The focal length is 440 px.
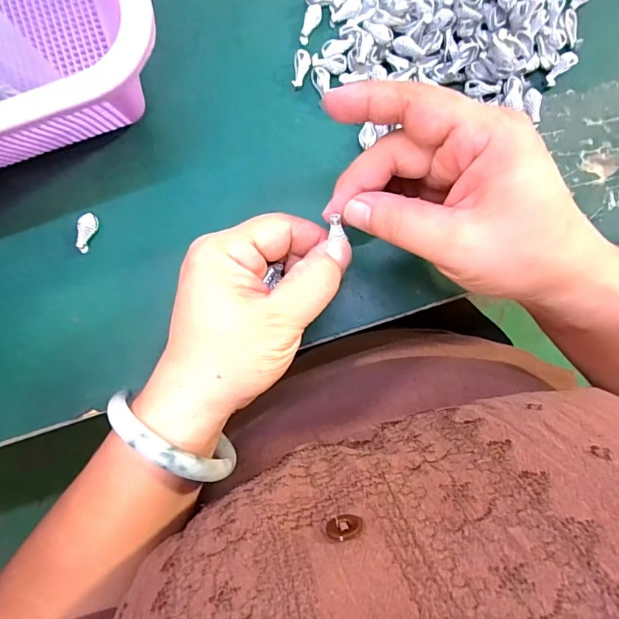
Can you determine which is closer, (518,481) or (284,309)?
(518,481)

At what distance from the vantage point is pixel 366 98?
0.600 feet

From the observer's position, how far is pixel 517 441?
167 millimetres

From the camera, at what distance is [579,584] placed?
124 mm

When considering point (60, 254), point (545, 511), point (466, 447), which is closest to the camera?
point (545, 511)

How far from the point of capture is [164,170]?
266mm

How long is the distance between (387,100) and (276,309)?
9.7 cm

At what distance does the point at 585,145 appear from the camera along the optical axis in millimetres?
262

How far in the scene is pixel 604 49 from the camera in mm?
264

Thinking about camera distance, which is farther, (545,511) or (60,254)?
(60,254)

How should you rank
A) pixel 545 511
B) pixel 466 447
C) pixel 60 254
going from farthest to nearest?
pixel 60 254, pixel 466 447, pixel 545 511

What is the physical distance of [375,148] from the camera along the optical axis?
0.198 meters

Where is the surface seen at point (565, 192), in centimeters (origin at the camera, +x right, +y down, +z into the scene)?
(10.2, -4.6, 17.4)

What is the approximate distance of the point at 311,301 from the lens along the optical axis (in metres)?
0.192

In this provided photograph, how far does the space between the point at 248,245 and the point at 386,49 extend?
15.9 centimetres

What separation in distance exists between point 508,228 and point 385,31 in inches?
6.42

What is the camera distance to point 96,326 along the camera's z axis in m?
0.254

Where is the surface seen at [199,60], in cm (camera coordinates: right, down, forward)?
(-6.8, -15.5, 27.3)

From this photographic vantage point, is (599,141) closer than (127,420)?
No

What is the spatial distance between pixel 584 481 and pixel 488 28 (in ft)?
0.820

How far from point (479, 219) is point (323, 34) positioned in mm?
176

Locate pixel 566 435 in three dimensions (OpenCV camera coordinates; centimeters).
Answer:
(9.6, 4.7, 16.3)

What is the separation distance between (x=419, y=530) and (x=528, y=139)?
147 millimetres
